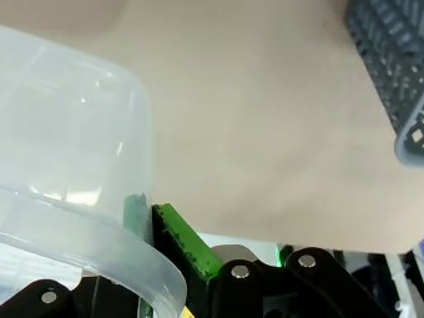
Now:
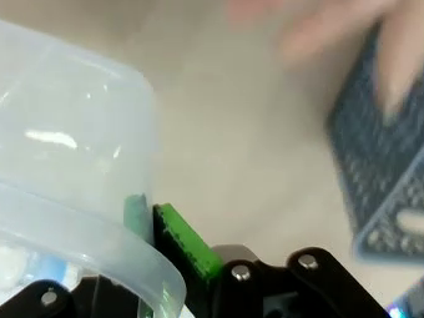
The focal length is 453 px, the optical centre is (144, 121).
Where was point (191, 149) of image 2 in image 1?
[194, 60]
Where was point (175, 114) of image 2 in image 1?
[170, 19]
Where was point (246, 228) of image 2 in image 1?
[269, 152]
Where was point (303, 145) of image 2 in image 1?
[322, 45]
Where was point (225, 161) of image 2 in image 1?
[235, 72]
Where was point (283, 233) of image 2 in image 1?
[311, 154]
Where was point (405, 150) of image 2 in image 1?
out of view
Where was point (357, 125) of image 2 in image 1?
[380, 8]
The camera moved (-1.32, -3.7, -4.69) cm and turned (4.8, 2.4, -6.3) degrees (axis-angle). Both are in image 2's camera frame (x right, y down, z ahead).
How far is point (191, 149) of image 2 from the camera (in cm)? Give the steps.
Same point in image 1: (194, 60)
Lens distortion: small
Without the rotation = (194, 60) rotated by (-4.8, -2.4, 6.3) degrees = (179, 103)
Disparity in y = 103 - 149 = -46 px
Pixels from centre = 103 - 121 = -18 px
Depth = (focal length * move down - pixels from centre * move ahead) / disparity = (453 * (-3.7) - (-18) * (-4.69)) / (-46) = (-1676.1 - 84.42) / (-46) = -1760.52 / (-46) = 38.3 cm
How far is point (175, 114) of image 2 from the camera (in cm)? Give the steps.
Same point in image 1: (170, 19)
Lens distortion: small
Without the rotation = (170, 19) rotated by (-4.8, -2.4, 6.3) degrees = (160, 61)
Disparity in y = 61 - 114 = -53 px
Pixels from centre = 61 - 121 = -60 px
Depth = (focal length * move down - pixels from centre * move ahead) / disparity = (453 * (-3.7) - (-60) * (-4.69)) / (-53) = (-1676.1 - 281.4) / (-53) = -1957.5 / (-53) = 36.9 cm
